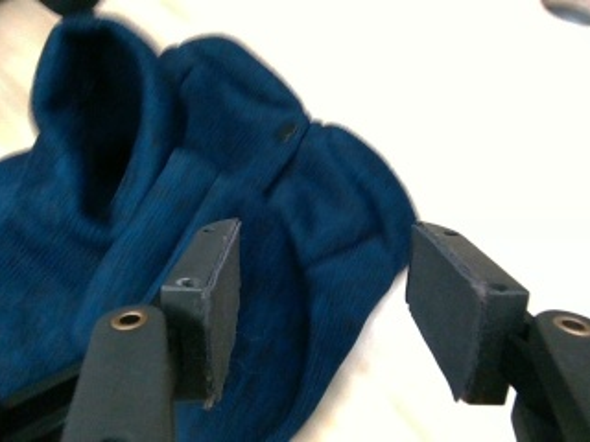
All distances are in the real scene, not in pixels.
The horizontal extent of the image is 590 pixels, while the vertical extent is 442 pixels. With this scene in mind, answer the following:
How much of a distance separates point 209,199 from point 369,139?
0.341 feet

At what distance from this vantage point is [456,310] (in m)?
0.078

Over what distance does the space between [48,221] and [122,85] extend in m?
0.070

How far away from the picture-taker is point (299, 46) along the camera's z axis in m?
0.246

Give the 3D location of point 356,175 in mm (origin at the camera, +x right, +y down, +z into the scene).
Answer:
(27, -20, 174)

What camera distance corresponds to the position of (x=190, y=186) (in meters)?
0.145

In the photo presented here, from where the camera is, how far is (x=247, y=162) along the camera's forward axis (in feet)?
0.609

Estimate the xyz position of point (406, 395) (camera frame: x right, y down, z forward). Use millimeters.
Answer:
(44, 68, 157)

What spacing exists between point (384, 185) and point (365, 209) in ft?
0.044

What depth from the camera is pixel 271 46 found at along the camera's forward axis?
0.247 meters

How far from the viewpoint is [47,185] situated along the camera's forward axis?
7.10 inches

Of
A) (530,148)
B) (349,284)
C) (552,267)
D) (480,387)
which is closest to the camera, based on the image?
(480,387)

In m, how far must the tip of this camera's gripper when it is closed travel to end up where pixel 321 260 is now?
0.048

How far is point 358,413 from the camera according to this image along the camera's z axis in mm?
155

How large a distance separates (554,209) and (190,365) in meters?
0.187

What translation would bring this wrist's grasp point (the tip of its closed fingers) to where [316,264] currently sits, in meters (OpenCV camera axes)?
(0.002, 0.011, 0.046)

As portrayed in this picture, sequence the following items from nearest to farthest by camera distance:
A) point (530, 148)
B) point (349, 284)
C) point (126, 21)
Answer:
point (349, 284) → point (530, 148) → point (126, 21)

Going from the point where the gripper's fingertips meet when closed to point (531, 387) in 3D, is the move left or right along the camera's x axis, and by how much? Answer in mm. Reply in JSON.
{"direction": "right", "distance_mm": 32}

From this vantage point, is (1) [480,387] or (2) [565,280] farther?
(2) [565,280]

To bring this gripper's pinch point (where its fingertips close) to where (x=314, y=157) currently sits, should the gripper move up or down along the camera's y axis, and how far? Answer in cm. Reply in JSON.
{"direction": "up", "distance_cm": 3.5}

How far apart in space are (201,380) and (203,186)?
0.087 m

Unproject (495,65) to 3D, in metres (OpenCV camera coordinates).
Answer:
(0.116, -0.091, 0.234)

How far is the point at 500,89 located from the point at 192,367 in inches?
8.93

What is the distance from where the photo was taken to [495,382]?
0.074 m

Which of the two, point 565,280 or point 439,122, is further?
point 439,122

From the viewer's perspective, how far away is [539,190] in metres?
0.195
